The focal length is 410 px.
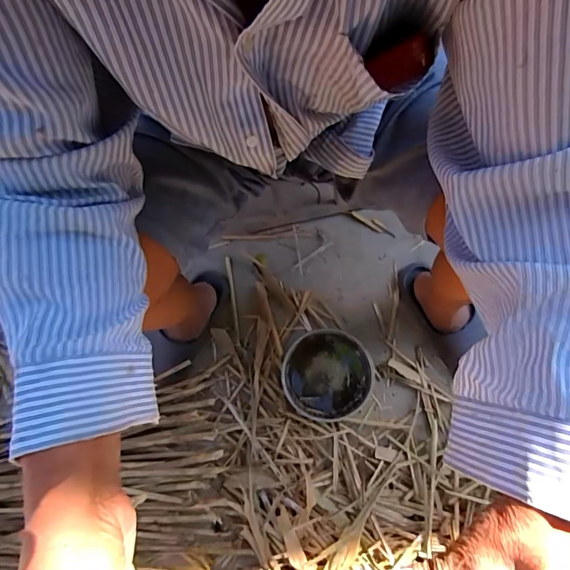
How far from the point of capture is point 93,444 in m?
0.28

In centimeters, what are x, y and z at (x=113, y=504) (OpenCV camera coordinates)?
(-11.0, 14.1, 26.7)

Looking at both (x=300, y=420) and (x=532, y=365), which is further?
(x=300, y=420)

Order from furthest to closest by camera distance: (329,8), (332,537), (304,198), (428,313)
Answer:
(304,198)
(428,313)
(332,537)
(329,8)

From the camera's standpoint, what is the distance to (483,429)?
0.30m

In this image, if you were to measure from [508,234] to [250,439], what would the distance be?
60.8 cm

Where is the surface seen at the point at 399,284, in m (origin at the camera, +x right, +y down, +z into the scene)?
(0.238, -0.001, 0.831)

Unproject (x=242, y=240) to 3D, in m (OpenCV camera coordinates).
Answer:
(-0.090, -0.096, 0.881)

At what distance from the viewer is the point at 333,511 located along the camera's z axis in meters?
0.69

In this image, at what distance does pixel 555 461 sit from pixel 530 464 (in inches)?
0.58

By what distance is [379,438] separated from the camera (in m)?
0.75

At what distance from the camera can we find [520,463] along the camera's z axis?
0.858 feet

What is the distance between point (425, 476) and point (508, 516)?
503mm

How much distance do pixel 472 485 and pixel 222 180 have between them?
65.0 centimetres

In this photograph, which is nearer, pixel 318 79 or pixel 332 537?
pixel 318 79

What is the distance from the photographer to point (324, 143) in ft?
1.50

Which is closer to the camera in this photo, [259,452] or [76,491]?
[76,491]

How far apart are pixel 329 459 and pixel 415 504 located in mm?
165

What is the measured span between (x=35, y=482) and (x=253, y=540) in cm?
55.7

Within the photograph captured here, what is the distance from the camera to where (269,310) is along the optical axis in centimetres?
82.2

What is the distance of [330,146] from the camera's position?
451 millimetres

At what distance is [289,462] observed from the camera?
739 millimetres

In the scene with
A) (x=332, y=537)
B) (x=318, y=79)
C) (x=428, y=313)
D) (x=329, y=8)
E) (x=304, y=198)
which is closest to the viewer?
(x=329, y=8)
